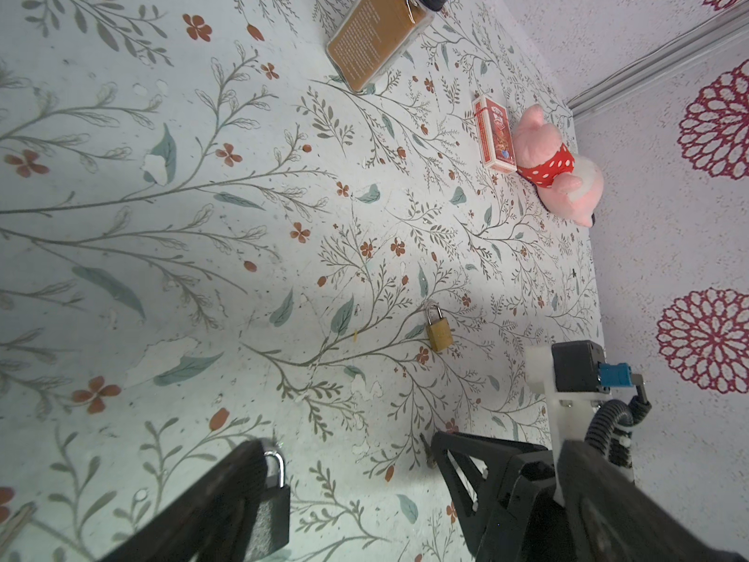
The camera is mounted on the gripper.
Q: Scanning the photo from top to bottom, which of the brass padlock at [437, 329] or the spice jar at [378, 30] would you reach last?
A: the brass padlock
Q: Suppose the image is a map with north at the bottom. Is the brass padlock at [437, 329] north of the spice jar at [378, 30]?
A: yes
